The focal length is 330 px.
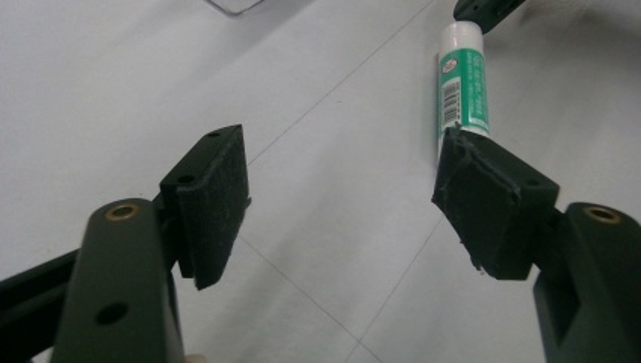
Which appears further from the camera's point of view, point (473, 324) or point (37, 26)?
point (37, 26)

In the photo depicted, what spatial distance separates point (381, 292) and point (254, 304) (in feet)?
0.181

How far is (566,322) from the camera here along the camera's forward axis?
0.063 m

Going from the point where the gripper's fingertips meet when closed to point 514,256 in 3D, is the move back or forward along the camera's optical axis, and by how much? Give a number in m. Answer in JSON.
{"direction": "back", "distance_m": 0.027}

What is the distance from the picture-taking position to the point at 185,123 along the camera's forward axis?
17.6 centimetres

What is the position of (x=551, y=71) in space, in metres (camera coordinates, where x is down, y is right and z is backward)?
(-0.075, 0.157, -0.221)

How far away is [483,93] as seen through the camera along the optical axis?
173 mm

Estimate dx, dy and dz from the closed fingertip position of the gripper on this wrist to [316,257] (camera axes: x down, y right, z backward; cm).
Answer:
(3.9, -0.6, -4.2)

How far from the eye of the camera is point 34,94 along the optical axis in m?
0.176

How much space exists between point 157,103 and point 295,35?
3.80 inches

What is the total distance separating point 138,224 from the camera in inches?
2.81

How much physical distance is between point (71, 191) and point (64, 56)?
9.1cm

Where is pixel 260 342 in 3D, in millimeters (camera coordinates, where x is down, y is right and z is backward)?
(65, -24, -132)

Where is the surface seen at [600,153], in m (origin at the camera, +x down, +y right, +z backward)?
(-0.017, 0.166, -0.192)

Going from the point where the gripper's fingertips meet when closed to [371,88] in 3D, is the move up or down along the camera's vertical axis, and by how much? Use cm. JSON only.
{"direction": "up", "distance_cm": 5.2}

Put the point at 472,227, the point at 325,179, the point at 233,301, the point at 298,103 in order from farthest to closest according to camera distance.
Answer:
the point at 298,103, the point at 325,179, the point at 233,301, the point at 472,227

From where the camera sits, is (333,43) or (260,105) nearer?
(260,105)

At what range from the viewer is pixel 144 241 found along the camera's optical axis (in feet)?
0.219

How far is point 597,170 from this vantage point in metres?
0.187

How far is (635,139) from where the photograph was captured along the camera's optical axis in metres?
0.200

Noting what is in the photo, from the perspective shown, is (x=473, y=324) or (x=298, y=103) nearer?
(x=473, y=324)

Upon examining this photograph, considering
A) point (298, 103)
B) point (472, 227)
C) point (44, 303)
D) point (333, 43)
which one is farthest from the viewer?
point (333, 43)

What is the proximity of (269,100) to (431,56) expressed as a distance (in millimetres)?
113

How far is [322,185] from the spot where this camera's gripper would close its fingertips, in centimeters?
5.9

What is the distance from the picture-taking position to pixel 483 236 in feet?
0.284

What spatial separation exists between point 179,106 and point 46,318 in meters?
0.138

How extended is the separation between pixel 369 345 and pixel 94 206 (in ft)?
0.452
